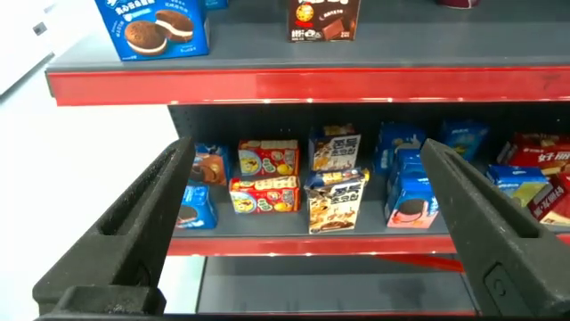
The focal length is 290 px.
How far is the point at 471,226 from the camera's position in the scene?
90 millimetres

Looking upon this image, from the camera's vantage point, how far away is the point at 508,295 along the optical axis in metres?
0.07

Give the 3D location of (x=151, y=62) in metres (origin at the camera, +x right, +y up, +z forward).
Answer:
(-0.160, 0.126, 0.368)

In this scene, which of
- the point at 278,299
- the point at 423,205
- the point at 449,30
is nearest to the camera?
the point at 449,30

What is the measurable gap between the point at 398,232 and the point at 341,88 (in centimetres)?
43.7

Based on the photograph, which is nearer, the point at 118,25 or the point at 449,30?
the point at 118,25

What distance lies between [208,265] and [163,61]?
830 mm

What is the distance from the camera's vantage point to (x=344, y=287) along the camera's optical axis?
98.4 centimetres

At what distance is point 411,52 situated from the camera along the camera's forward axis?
371 millimetres

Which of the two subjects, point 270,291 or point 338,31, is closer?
point 338,31

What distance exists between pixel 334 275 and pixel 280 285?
0.605ft

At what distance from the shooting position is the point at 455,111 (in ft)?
2.50

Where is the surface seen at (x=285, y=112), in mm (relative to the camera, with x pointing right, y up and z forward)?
(10, 136, 780)

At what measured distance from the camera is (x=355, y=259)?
40.85 inches

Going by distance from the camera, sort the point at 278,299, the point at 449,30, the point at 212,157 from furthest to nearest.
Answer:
the point at 278,299 → the point at 212,157 → the point at 449,30

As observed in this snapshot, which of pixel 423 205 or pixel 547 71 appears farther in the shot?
pixel 423 205

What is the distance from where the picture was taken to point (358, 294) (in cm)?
97.2

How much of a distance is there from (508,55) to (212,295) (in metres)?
0.98

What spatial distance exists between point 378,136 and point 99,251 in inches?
29.02

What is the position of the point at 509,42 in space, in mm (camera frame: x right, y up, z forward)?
(304, 163, 391)

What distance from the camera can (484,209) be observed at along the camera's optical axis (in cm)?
8.6

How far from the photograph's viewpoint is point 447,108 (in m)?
0.76

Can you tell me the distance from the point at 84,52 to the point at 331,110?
0.54m
